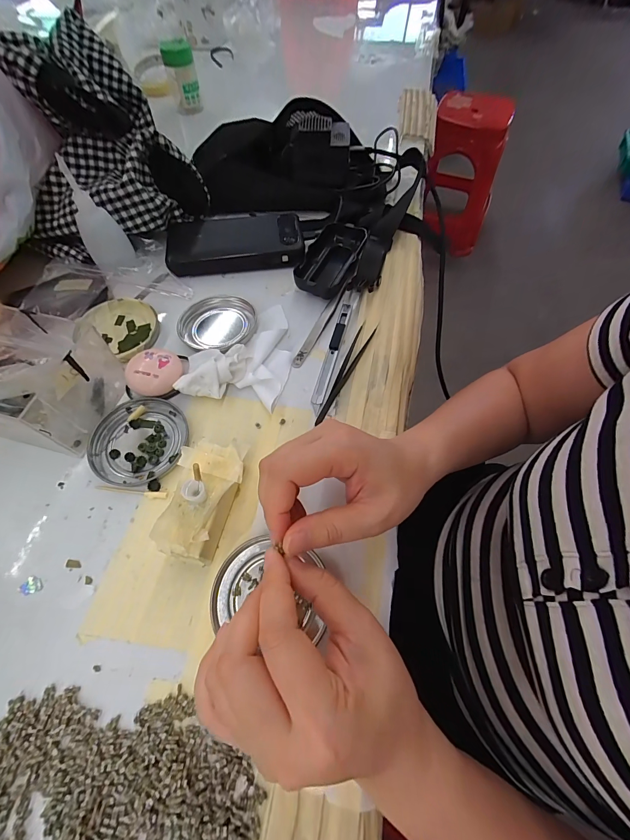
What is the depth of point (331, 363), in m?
0.332
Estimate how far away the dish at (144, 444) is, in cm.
28.5
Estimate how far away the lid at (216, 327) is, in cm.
34.4
